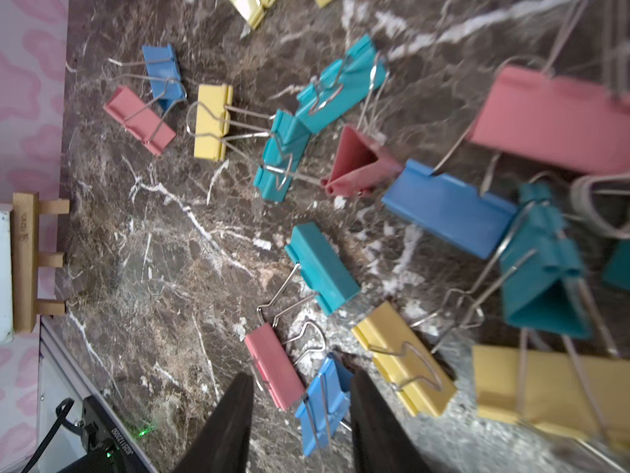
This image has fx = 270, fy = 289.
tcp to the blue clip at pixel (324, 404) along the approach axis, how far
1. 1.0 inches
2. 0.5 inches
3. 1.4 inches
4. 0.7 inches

3

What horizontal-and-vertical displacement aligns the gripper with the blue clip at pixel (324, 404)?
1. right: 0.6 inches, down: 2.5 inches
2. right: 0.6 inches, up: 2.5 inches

1

